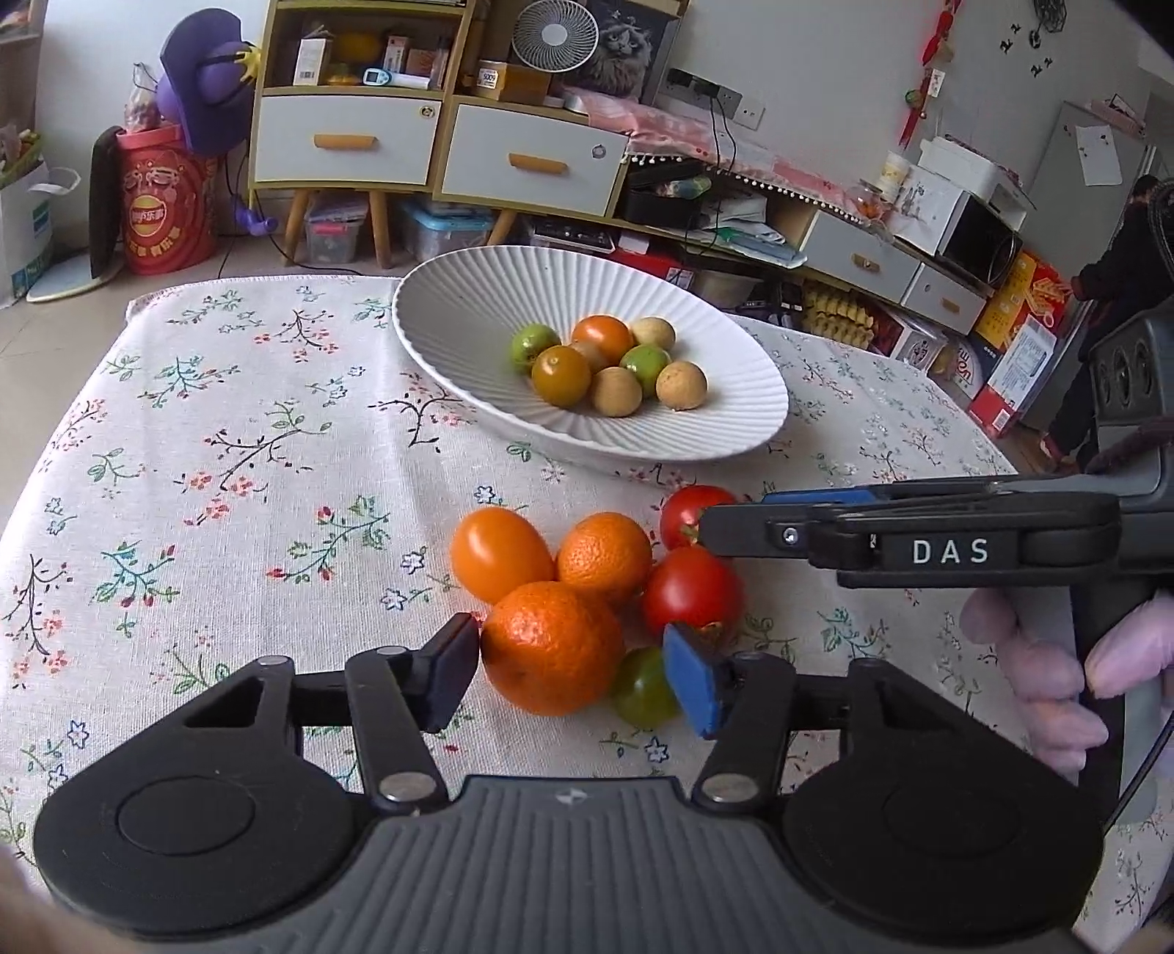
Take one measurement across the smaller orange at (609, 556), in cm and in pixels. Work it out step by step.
True span ≈ 3.1 cm
Edges: (566, 534), (647, 576)
Span in pixels = √((647 − 566)² + (576 − 534)²) = 91 px
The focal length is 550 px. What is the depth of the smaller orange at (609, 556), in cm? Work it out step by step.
Distance from the camera = focal length × true span / span in pixels = 550 × 3.1 / 91 = 18.7 cm
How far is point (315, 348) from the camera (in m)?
0.27
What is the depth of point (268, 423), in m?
0.22
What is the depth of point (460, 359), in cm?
23.9
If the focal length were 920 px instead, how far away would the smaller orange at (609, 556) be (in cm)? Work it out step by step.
Distance from the camera = focal length × true span / span in pixels = 920 × 3.1 / 91 = 31.3 cm
